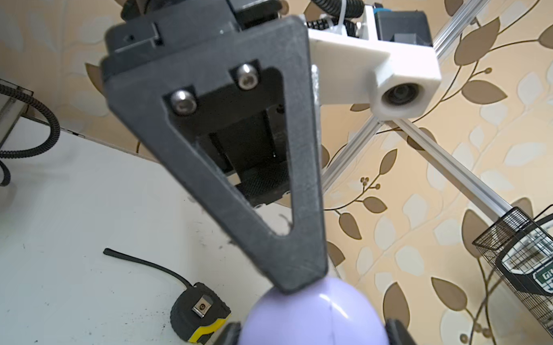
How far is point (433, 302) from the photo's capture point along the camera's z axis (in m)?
0.575

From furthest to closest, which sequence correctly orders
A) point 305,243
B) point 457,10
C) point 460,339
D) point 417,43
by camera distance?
point 457,10
point 460,339
point 417,43
point 305,243

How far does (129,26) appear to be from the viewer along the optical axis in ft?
0.363

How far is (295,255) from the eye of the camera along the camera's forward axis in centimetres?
8.2

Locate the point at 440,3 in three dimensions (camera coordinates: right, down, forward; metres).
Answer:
(0.441, -0.427, 0.694)

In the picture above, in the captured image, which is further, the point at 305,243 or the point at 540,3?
the point at 540,3

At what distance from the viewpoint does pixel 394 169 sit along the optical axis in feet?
2.483

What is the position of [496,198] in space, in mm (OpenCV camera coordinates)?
(473, 51, 526)

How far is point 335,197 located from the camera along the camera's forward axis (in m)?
0.896

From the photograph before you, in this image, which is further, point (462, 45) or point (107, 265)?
point (462, 45)

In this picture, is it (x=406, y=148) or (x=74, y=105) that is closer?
(x=74, y=105)

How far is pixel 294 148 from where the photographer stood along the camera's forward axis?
0.294ft

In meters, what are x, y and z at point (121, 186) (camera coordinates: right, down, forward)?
(-0.273, 0.026, 0.530)

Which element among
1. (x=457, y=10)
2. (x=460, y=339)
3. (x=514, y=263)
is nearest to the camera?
(x=514, y=263)

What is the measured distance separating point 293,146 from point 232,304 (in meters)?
0.450

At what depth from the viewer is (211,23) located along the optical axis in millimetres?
108

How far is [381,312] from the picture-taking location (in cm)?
65.8

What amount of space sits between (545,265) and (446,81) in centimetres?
53.2

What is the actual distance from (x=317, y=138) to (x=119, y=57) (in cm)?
7.4

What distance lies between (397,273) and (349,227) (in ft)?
0.633

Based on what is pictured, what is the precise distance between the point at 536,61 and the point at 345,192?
56.7cm

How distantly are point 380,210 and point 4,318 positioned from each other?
724 mm

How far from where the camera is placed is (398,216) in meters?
0.704
